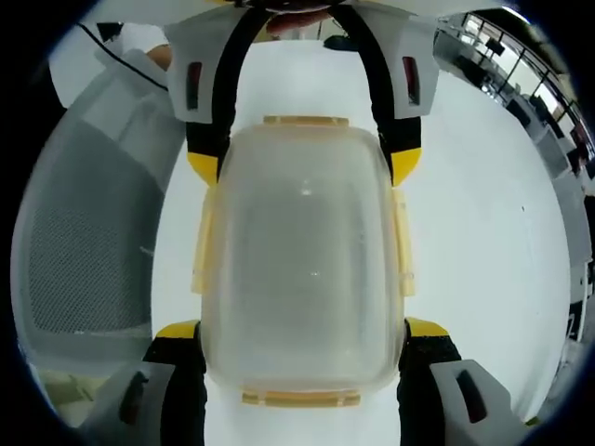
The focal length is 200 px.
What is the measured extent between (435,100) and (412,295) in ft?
1.240

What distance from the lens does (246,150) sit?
0.377 feet

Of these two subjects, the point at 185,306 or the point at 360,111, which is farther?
the point at 360,111

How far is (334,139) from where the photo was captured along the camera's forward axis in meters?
0.118

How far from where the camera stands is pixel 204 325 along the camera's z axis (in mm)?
85

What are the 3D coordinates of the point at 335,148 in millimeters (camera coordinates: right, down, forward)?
(22, -51, 117)

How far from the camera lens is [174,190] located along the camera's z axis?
0.629 ft

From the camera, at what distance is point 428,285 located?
16.1 cm

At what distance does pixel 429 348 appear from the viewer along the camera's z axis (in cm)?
6.3

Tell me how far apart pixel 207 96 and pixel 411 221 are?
201mm

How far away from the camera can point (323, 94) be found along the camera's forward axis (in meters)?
0.242

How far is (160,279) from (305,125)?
196mm

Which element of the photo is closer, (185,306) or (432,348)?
(432,348)

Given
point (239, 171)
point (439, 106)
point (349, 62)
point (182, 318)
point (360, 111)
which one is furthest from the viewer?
point (349, 62)

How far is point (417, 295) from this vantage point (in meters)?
0.158

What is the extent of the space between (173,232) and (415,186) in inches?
10.64

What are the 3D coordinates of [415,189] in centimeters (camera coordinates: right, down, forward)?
(13.0, -4.5, 19.3)
